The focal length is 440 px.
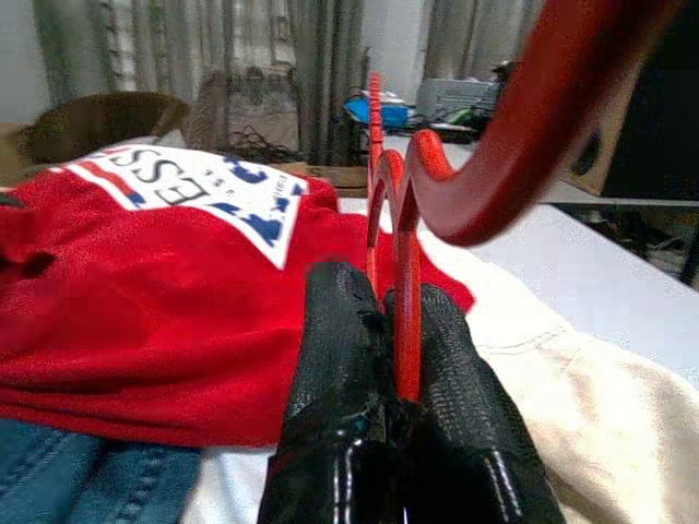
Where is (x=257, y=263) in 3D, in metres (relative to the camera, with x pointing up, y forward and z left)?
(-0.004, 0.256, 0.053)

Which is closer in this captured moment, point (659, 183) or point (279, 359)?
point (279, 359)

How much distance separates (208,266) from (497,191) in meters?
0.210

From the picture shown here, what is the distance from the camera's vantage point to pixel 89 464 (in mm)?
177

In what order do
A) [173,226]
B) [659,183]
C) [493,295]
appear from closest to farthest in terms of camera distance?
[173,226] → [493,295] → [659,183]

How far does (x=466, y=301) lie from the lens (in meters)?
0.309

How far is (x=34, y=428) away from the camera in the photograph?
0.176m

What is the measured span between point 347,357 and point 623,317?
45.2 centimetres

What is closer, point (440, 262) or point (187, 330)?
point (187, 330)

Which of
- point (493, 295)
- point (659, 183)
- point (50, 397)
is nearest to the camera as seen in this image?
point (50, 397)

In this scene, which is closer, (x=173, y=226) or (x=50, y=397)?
(x=50, y=397)

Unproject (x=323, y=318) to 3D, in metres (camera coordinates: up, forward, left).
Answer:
(-0.010, 0.071, 0.004)

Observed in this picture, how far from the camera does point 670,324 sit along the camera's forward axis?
0.420 meters

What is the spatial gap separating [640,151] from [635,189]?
0.238 ft

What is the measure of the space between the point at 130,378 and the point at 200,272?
69mm

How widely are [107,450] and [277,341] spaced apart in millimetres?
83

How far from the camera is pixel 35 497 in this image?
0.533ft

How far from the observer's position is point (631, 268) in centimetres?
53.3

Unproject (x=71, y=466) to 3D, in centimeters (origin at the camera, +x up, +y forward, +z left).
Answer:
(-8.2, 17.3, 10.8)

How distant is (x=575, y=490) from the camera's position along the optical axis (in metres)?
0.197

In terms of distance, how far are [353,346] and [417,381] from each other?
0.034 ft

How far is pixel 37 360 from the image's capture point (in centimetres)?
17.1

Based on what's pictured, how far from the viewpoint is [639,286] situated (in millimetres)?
491
